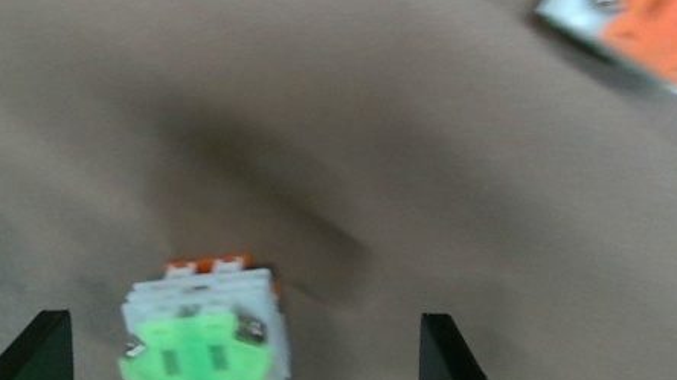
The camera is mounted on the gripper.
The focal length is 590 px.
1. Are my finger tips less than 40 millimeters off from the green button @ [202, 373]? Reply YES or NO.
YES.
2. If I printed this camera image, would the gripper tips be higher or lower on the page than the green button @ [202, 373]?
Higher.
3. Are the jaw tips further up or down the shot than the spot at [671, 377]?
Up.
